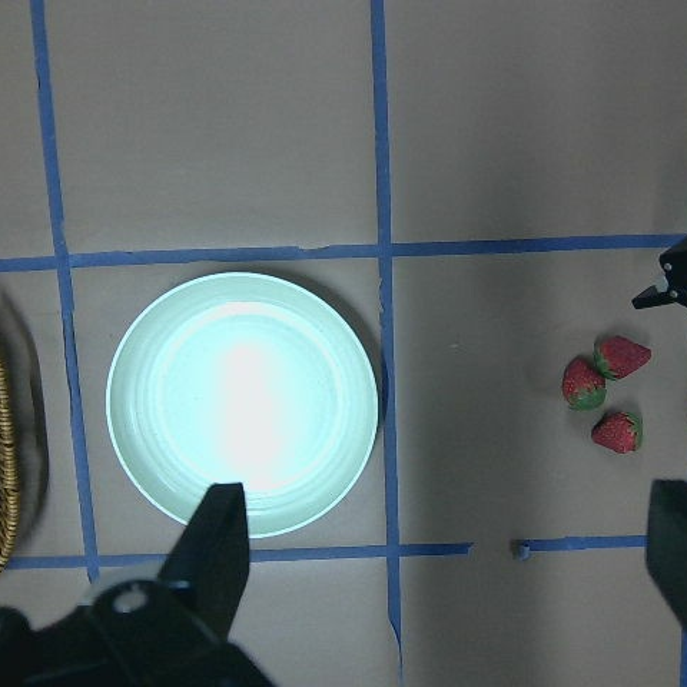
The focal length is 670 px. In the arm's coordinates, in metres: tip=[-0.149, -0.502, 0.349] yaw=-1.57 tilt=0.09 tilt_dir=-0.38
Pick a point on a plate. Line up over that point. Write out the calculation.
Plate: pixel (241, 379)
Going straight down, the gripper lands at: (408, 338)
Error right in the picture ≈ -0.125 m
Error up in the picture ≈ -0.029 m
Picture right, in the arm's axes = (cos(yaw), sin(yaw)) = (cos(-1.57), sin(-1.57)) = (0.001, -1.000)
Picture up, in the arm's axes = (-sin(yaw), cos(yaw)) = (1.000, 0.001)
Move = error right × picture right + error up × picture up = -0.125 × (0.001, -1.000) + (-0.029) × (1.000, 0.001) = (-0.029, 0.125) m
New position = tip + move = (-0.149, -0.502) + (-0.029, 0.125) = (-0.178, -0.377) m
Length of the move = √((-0.029)² + 0.125²) = 0.128 m
Lined up already (within 0.02 m)? 0.128 ≥ 0.02, so no
